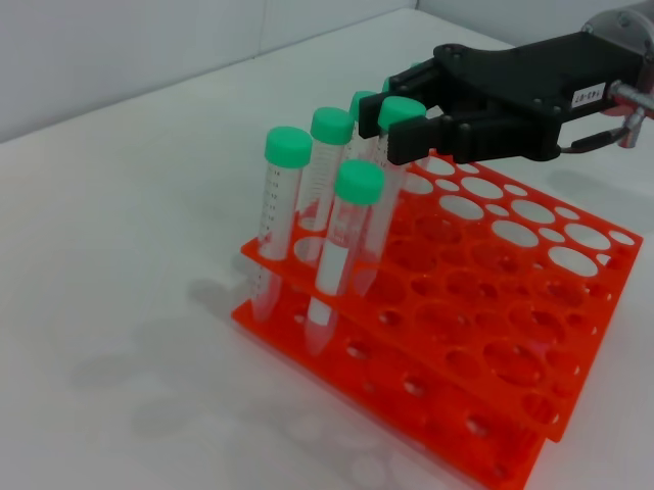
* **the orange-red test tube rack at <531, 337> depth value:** 315 mm
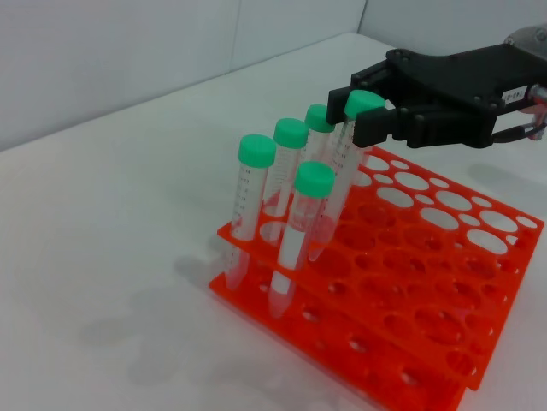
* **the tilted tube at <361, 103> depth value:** 300 mm
